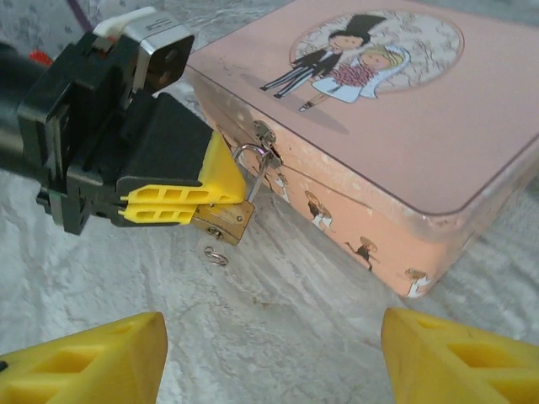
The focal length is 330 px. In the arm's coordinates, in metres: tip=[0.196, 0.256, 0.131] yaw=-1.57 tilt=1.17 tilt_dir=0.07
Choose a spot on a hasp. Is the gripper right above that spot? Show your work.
Hasp: at (265, 139)
Going straight down, the gripper lands: below the image
Offset right in the image ≈ -0.011 m
Offset up in the image ≈ 0.140 m
Image right, in the arm's axes = (cos(yaw), sin(yaw)) = (cos(-1.57), sin(-1.57)) = (0.001, -1.000)
Image up, in the arm's axes = (-sin(yaw), cos(yaw)) = (1.000, 0.001)
Move = offset right * image right + offset up * image up = -0.011 * (0.001, -1.000) + 0.140 * (1.000, 0.001) = (0.140, 0.011) m
Target = tip + move = (0.196, 0.256) + (0.140, 0.011) = (0.336, 0.267) m
Distance to move = sqrt(0.140^2 + 0.011^2) = 0.140 m
Lined up (within 0.02 m)? 0.140 >= 0.02, so no
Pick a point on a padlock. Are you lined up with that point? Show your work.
Padlock: at (226, 222)
Going straight down, the gripper lands: below the image
Offset right in the image ≈ -0.034 m
Offset up in the image ≈ 0.078 m
Image right, in the arm's axes = (cos(yaw), sin(yaw)) = (cos(-1.57), sin(-1.57)) = (0.001, -1.000)
Image up, in the arm's axes = (-sin(yaw), cos(yaw)) = (1.000, 0.001)
Move = offset right * image right + offset up * image up = -0.034 * (0.001, -1.000) + 0.078 * (1.000, 0.001) = (0.078, 0.034) m
Target = tip + move = (0.196, 0.256) + (0.078, 0.034) = (0.274, 0.290) m
Distance to move = sqrt(0.078^2 + 0.034^2) = 0.085 m
Lined up (within 0.02 m)? 0.085 >= 0.02, so no
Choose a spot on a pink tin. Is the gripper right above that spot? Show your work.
Pink tin: at (404, 126)
Going straight down, the gripper lands: below the image
Offset right in the image ≈ 0.069 m
Offset up in the image ≈ 0.113 m
Image right, in the arm's axes = (cos(yaw), sin(yaw)) = (cos(-1.57), sin(-1.57)) = (0.001, -1.000)
Image up, in the arm's axes = (-sin(yaw), cos(yaw)) = (1.000, 0.001)
Move = offset right * image right + offset up * image up = 0.069 * (0.001, -1.000) + 0.113 * (1.000, 0.001) = (0.113, -0.069) m
Target = tip + move = (0.196, 0.256) + (0.113, -0.069) = (0.309, 0.187) m
Distance to move = sqrt(0.113^2 + (-0.069)^2) = 0.132 m
Lined up (within 0.02 m)? 0.132 >= 0.02, so no
